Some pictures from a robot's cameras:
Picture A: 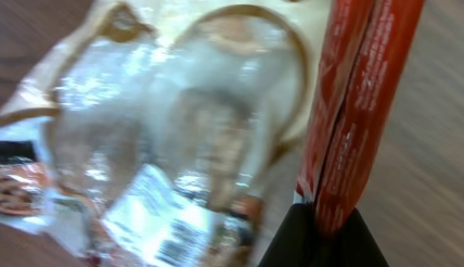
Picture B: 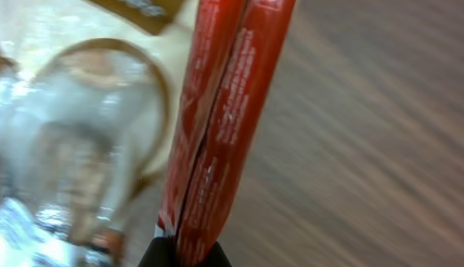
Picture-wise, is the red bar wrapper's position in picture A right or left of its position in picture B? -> Right.
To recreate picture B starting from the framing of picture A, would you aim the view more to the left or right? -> Right.
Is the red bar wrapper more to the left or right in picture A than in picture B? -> Right.
